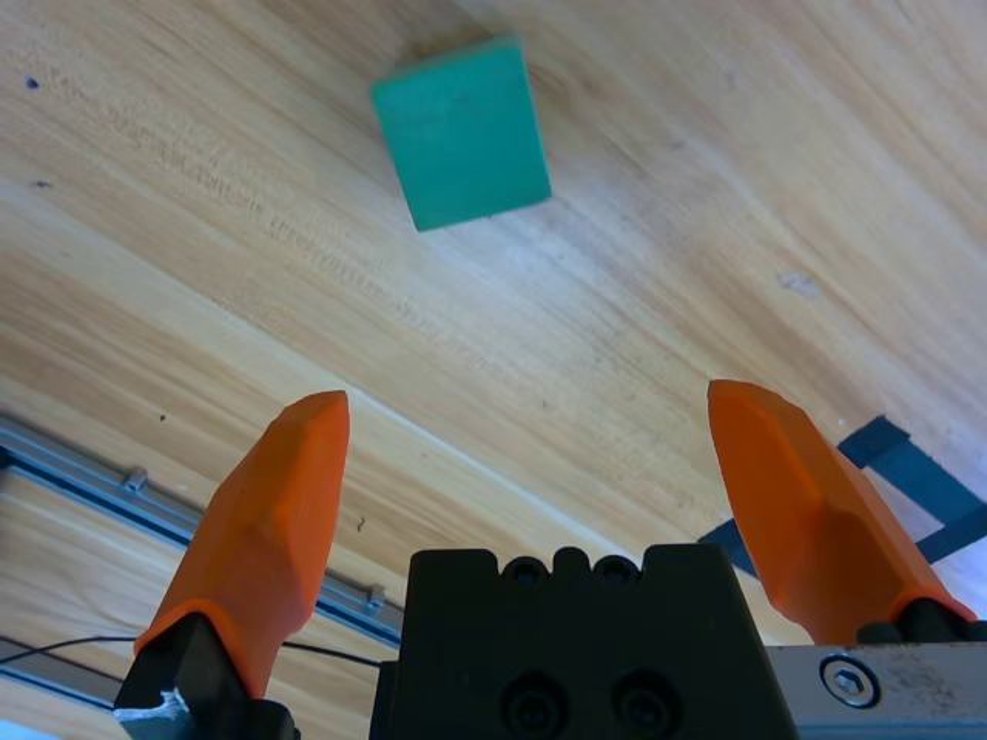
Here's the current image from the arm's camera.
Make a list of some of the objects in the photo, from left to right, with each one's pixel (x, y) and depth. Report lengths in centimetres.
- metal rail: [128, 497], 28.3 cm
- green cube: [461, 133], 15.9 cm
- black tape: [727, 534], 29.7 cm
- black tape: [881, 446], 26.3 cm
- black tape: [969, 529], 28.9 cm

